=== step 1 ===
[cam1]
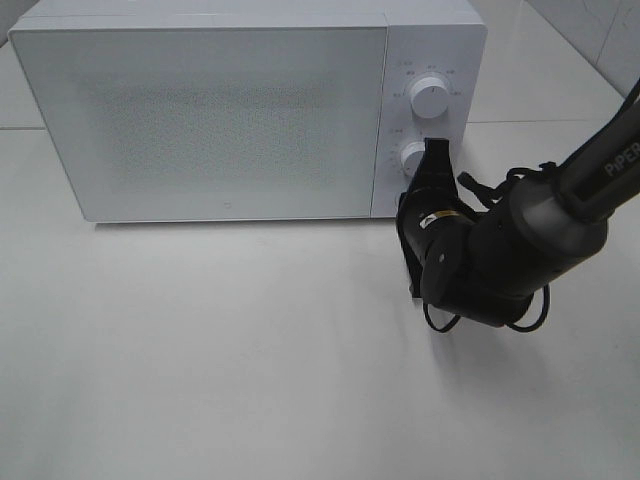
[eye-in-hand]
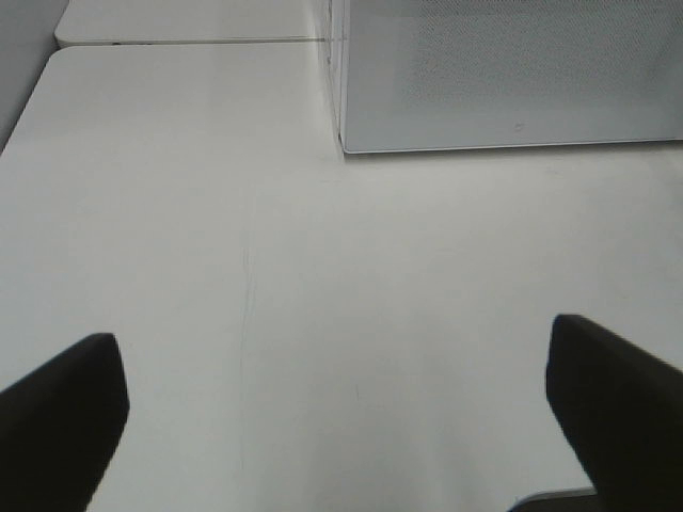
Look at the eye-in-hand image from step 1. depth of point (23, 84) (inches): 25
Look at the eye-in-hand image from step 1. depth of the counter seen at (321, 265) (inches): 18
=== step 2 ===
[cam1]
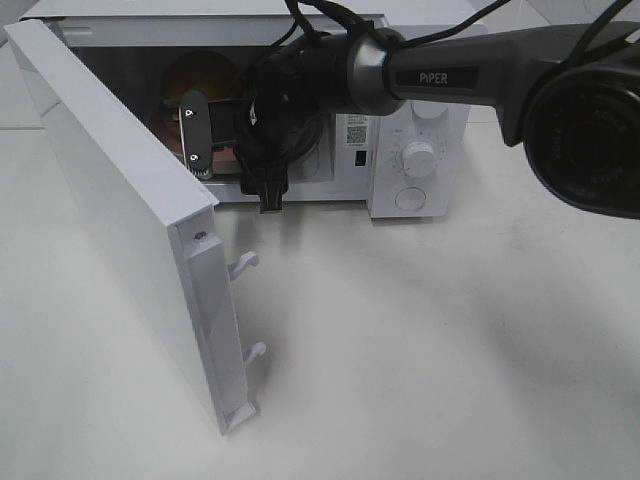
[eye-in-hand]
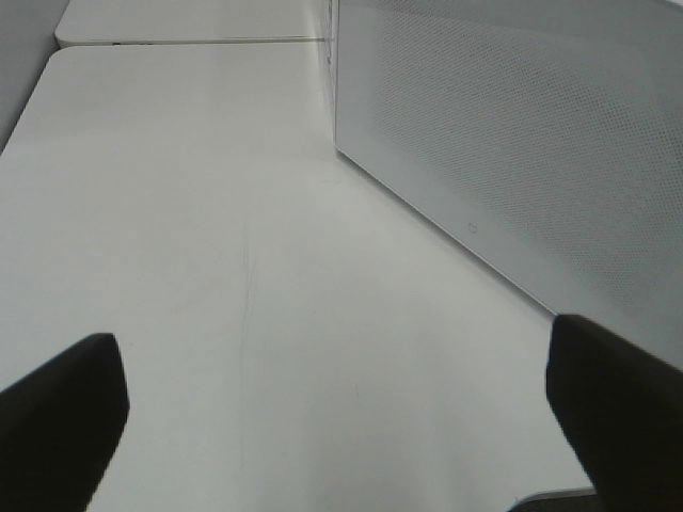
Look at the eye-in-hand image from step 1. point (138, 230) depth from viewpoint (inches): 19
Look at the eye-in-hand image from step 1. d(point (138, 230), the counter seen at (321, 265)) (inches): 7
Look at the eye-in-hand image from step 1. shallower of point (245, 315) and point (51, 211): point (245, 315)
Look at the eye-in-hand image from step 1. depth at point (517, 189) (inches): 20
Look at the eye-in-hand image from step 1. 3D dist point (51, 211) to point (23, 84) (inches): 9
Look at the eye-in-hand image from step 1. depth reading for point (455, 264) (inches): 18
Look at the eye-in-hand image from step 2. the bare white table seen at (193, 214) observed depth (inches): 20
